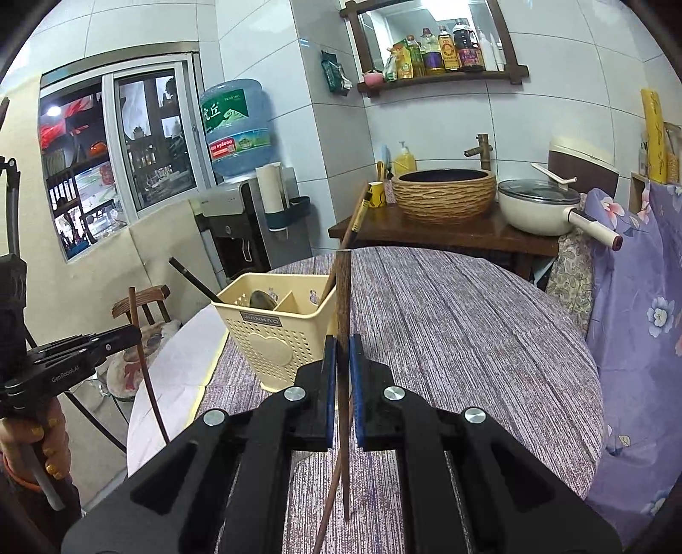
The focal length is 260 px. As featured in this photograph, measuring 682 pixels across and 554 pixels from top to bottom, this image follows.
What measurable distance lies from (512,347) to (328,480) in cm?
29.8

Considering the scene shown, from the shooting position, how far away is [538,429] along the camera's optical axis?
0.192m

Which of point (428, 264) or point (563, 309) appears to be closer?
point (563, 309)

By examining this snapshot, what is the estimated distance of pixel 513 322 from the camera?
354mm

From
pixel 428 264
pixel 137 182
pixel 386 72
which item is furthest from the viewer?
pixel 386 72

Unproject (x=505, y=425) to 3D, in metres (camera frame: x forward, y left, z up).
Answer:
(0.216, -0.185, -0.169)

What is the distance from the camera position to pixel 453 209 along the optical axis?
2.385ft

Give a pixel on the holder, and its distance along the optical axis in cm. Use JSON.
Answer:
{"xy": [273, 341], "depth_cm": 26.1}

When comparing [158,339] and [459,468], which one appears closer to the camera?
[459,468]

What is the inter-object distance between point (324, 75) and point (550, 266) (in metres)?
1.045

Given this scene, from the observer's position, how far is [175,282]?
3.106 ft

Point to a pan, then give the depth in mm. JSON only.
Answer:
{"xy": [541, 205], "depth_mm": 515}

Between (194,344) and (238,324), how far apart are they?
10.79 inches

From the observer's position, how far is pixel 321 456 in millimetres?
239

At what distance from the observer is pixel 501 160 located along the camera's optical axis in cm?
87.5

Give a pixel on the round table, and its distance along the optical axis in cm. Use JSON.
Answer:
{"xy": [469, 320], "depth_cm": 38.7}

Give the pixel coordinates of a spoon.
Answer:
(262, 298)

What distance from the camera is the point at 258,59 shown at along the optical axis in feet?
2.586

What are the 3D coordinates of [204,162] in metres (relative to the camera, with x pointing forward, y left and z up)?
(1.006, 0.625, 0.518)

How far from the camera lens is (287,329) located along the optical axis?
240 millimetres

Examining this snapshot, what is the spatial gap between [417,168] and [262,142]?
689 mm
